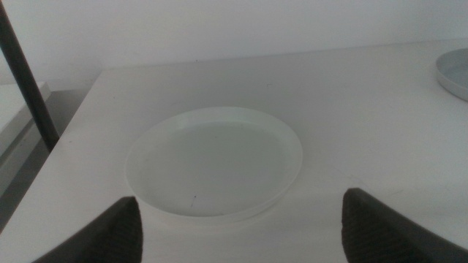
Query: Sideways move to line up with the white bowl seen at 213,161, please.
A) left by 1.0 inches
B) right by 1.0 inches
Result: A)
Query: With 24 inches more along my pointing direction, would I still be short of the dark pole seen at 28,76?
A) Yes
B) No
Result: B)
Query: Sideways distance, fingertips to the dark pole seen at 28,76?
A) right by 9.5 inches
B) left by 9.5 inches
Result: B)
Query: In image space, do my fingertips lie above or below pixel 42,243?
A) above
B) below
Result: A)
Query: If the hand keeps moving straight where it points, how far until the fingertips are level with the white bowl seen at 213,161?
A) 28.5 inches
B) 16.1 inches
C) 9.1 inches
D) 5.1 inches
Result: C)
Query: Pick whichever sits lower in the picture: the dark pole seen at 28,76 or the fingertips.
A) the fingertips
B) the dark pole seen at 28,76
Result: A)
